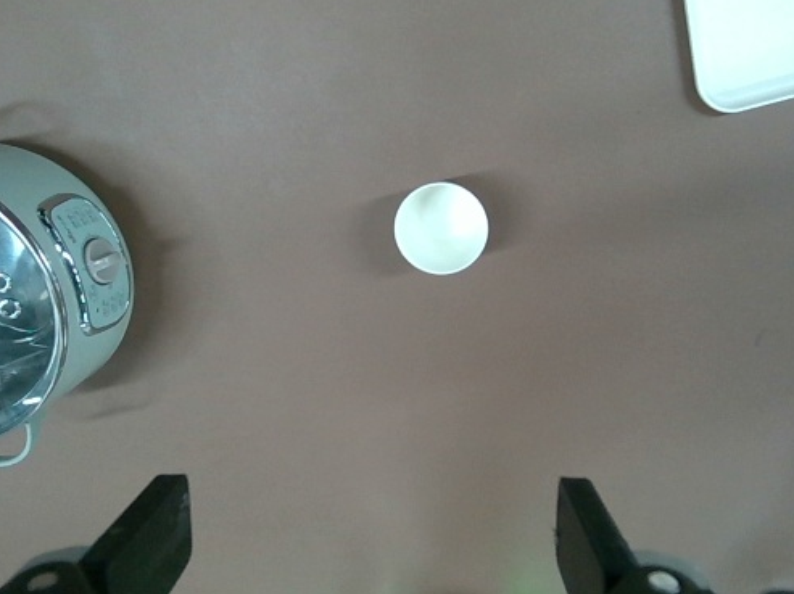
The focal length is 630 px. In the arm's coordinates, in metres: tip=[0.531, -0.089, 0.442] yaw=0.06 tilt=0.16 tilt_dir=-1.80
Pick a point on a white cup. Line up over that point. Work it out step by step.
White cup: pixel (442, 227)
Going straight down, the gripper lands at: (421, 234)
Error right in the picture ≈ 0.018 m
Error up in the picture ≈ 0.004 m
Picture right, in the arm's axes = (cos(yaw), sin(yaw)) = (cos(0.06), sin(0.06)) = (0.998, 0.060)
Picture up, in the arm's axes = (-sin(yaw), cos(yaw)) = (-0.060, 0.998)
Move = error right × picture right + error up × picture up = 0.018 × (0.998, 0.060) + 0.004 × (-0.060, 0.998) = (0.018, 0.005) m
Target = tip + move = (0.531, -0.089) + (0.018, 0.005) = (0.549, -0.084) m
Length of the move = √(0.018² + 0.005²) = 0.019 m
Lined up before the move (within 0.02 m)? 0.019 < 0.02, so yes
